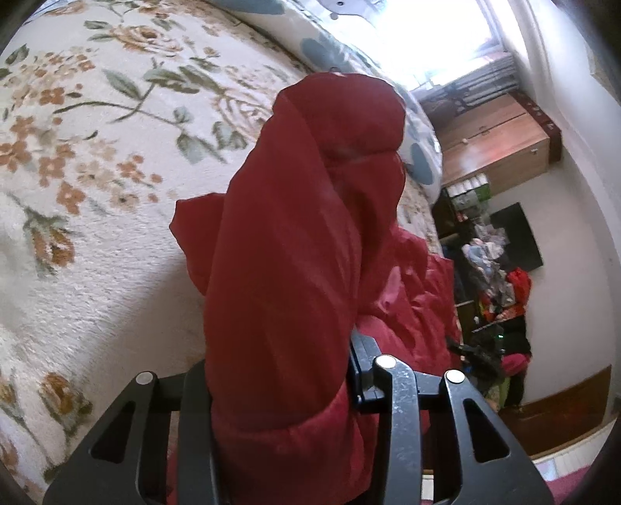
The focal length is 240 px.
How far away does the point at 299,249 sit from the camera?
0.243 ft

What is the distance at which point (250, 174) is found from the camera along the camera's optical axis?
0.273 feet

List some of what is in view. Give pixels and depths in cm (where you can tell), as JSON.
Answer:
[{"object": "floral blanket", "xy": [89, 202]}, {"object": "large red padded jacket", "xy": [295, 249], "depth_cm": 7.4}, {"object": "wooden cabinet", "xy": [500, 144]}]

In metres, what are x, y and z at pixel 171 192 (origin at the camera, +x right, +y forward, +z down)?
(-0.121, 0.202, -0.059)

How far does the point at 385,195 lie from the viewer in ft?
0.37

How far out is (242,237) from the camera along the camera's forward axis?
75mm

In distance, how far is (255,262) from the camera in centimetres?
7.1

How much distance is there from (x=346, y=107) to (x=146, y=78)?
29.2 cm

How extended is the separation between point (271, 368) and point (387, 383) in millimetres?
41

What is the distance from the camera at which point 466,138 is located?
71.34 inches

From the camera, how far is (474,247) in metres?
1.57

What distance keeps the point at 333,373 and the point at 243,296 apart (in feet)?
0.12

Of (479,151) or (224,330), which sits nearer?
(224,330)

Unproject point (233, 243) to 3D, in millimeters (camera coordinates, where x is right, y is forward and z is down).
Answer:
(-21, 75, -3)

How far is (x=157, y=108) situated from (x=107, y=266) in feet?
0.65

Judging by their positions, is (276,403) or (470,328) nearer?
(276,403)

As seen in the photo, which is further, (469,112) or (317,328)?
(469,112)

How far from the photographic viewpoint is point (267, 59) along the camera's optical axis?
1.514 feet
